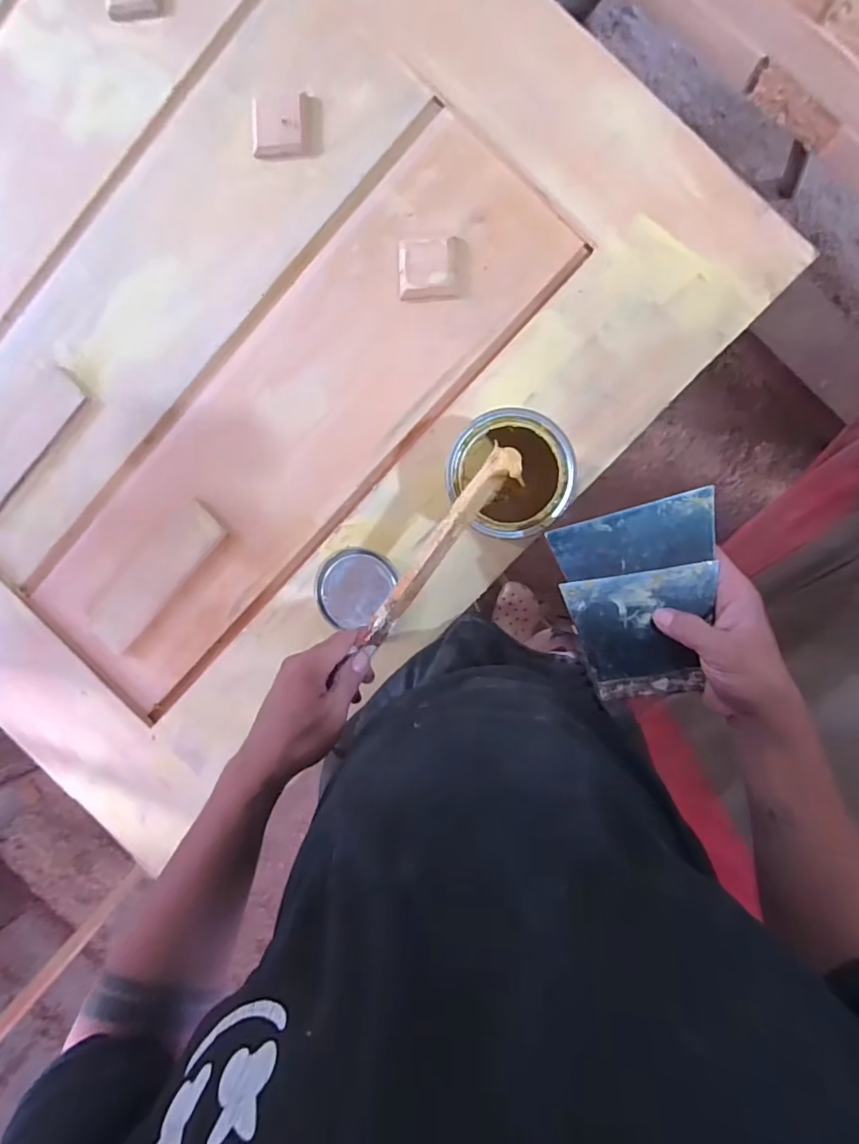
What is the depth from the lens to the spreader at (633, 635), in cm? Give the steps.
Opposite edges: (559, 588), (717, 588)
Actual size parallel to the image plane ≈ 12.0 cm
Size in the image = 717 - 559 = 158 px
Focal length ≈ 520 px
Distance = focal length × actual size / size in the image = 520 × 12.0 / 158 = 39.5 cm
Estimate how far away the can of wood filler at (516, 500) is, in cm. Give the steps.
Opposite edges: (511, 407), (511, 540)
Actual size parallel to the image plane ≈ 12.4 cm
Size in the image = 540 - 407 = 133 px
Distance = focal length × actual size / size in the image = 520 × 12.4 / 133 = 48.5 cm
